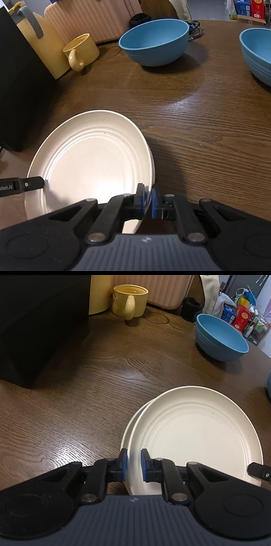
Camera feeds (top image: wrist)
Taking pixel <96, 135> as the closer one, how much farther is the yellow mug @ <81, 51>? (Unit: inches) It's 8.6 inches farther away.
Which is the more distant of pixel <51, 203> and pixel <166, 45>? Pixel <166, 45> is deeper.
what depth is pixel <182, 165> at
(Unit: inches) The depth is 8.5 inches.
What's the camera depth reading for pixel <37, 137>? (Unit: inches) Its depth is about 14.9 inches.
Say the depth of pixel <8, 90>. (Unit: inches) 13.2 inches from the camera.
Checking: how far is pixel <150, 113> from my camera right now? (Unit: inches) The camera is 11.1 inches from pixel <150, 113>.
What's the as-the-crow-flies distance from pixel <166, 45> to pixel <96, 135>? (Unit: inches) I'd say 7.6 inches.
